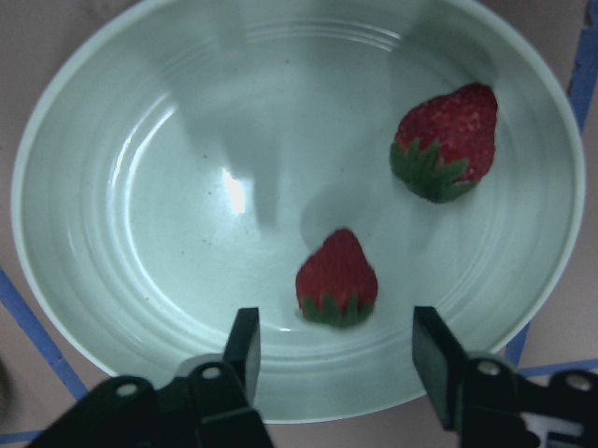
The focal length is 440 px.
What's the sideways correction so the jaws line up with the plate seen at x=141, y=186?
7.2 cm to the left.

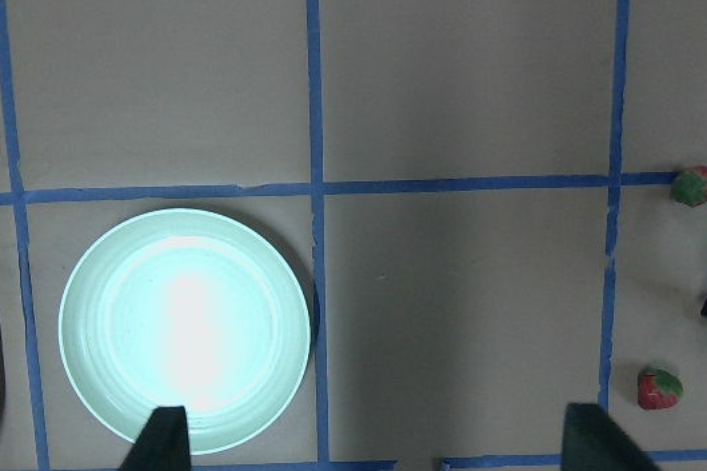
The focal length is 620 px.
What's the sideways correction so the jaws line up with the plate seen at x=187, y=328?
13.4 cm to the left.

